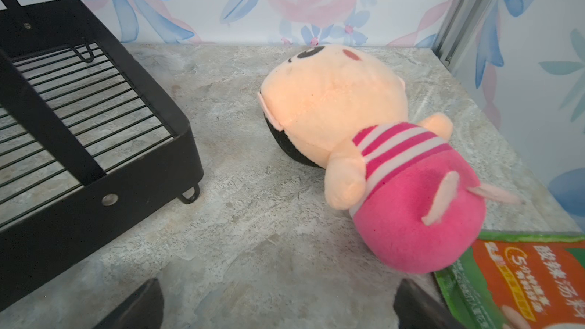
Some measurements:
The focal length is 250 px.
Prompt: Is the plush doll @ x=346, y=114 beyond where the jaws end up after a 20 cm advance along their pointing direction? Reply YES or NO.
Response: NO

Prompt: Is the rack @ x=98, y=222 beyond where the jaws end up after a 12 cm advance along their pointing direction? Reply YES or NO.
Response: NO

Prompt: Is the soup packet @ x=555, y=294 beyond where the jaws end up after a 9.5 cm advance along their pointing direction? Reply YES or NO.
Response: NO

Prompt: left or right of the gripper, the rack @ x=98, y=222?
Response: left

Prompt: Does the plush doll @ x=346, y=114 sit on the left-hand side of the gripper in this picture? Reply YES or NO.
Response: NO

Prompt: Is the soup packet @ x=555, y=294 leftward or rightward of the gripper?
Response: right

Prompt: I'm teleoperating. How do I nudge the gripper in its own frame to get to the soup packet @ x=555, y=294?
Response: right 18.1 cm, down 6.4 cm, forward 4.7 cm

